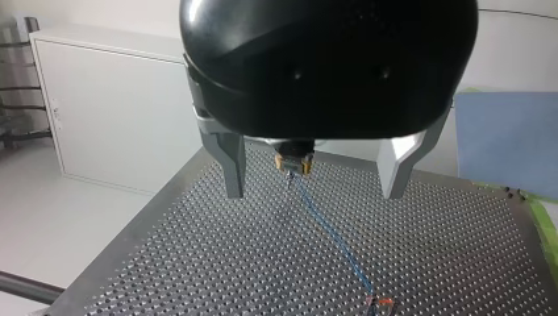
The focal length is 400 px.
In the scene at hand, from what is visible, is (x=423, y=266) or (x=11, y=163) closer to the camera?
(x=423, y=266)

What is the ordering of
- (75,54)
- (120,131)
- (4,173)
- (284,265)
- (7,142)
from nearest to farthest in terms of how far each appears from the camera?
(284,265), (75,54), (120,131), (4,173), (7,142)

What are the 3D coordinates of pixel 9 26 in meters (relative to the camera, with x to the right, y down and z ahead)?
(-1.364, -0.715, 1.986)

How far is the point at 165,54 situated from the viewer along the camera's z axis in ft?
5.26

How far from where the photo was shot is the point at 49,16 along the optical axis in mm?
1916

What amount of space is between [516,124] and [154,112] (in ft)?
4.51

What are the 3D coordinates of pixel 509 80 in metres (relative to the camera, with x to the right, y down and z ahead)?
(0.821, -0.324, 1.455)

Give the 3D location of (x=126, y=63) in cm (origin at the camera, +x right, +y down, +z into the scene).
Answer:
(-64.4, -43.9, 165.2)

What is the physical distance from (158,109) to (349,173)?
3.422ft

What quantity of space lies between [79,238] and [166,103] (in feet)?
2.22

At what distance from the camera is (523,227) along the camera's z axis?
0.88 meters

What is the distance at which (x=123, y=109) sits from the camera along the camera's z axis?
5.812ft

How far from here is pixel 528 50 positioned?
1.39 m

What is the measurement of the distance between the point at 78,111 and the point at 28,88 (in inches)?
19.55

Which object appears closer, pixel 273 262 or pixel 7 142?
pixel 273 262

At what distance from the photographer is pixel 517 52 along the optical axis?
1.40 m

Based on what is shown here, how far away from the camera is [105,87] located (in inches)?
68.31

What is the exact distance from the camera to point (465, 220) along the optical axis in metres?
0.88

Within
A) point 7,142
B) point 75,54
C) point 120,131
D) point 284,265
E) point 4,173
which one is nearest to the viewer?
point 284,265

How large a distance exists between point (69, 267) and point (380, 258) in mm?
1307

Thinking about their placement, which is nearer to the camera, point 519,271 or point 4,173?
point 519,271

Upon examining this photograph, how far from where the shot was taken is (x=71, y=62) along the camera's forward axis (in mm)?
1714

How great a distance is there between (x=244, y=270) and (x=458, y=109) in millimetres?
989
